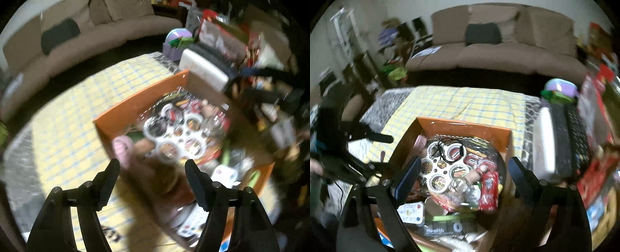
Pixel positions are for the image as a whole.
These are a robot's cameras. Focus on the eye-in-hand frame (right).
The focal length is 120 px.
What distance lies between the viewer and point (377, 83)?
1.220 meters

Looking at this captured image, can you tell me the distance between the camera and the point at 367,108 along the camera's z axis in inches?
36.12

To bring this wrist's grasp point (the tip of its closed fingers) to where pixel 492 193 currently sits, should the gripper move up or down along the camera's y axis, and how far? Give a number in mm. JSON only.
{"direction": "down", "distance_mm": 85}

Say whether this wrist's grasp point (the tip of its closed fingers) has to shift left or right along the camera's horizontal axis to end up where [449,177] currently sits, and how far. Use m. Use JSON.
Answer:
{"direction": "left", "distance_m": 0.027}

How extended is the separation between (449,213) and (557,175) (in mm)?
212

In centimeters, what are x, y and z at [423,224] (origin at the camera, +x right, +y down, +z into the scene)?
(-6.7, 16.5, 13.9)

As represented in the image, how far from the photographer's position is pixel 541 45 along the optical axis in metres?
0.814

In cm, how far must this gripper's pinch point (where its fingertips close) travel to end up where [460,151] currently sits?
11.3

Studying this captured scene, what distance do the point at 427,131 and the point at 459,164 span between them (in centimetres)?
14.7

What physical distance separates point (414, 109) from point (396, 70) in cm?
120.8

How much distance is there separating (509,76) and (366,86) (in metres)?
1.623

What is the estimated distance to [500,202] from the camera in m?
0.183

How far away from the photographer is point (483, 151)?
249 mm

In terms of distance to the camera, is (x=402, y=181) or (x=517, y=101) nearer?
(x=402, y=181)

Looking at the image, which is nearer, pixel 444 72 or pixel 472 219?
pixel 472 219

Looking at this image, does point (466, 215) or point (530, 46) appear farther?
point (530, 46)

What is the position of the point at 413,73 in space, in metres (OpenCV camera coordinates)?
(-0.533, -0.545, 1.100)

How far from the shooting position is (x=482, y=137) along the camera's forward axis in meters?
0.270

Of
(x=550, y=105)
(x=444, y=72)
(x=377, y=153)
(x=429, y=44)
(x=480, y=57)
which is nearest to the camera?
(x=550, y=105)

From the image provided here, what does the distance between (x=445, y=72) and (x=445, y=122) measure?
851 mm

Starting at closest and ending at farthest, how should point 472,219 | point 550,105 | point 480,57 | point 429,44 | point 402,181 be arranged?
point 402,181 < point 472,219 < point 550,105 < point 480,57 < point 429,44

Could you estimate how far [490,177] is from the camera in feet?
0.675

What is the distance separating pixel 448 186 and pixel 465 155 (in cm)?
7.2

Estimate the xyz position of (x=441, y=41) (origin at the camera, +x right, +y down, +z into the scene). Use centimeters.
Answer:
(-28.4, -107.8, 124.8)

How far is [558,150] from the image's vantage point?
6.66 inches

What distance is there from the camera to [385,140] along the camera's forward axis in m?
0.204

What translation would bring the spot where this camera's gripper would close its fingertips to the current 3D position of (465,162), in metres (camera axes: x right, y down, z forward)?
(0.002, 0.039, 0.103)
